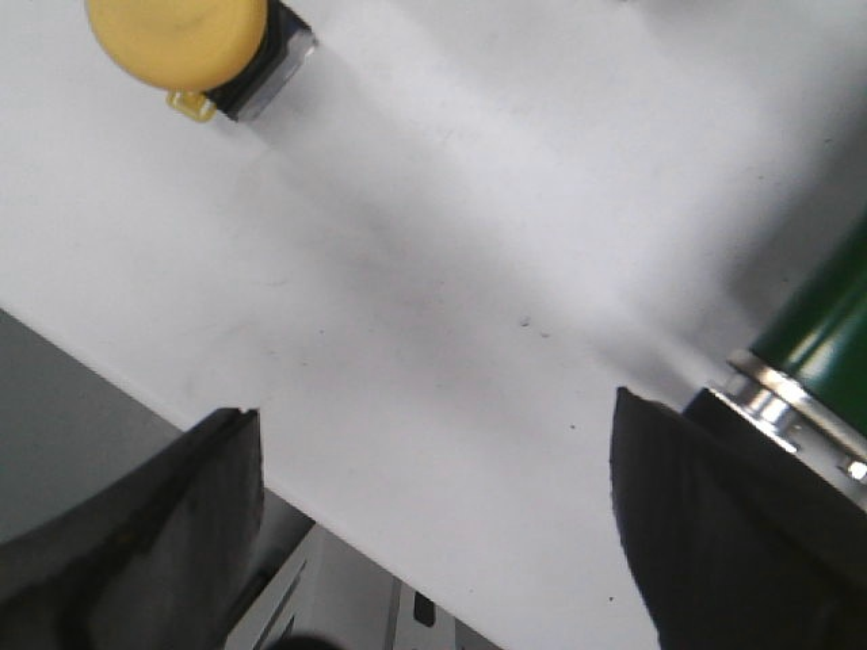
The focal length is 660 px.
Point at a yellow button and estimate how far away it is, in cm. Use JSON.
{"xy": [172, 44], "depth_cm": 14.2}
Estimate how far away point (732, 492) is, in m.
0.084
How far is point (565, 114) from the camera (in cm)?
22.1
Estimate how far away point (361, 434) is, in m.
0.240
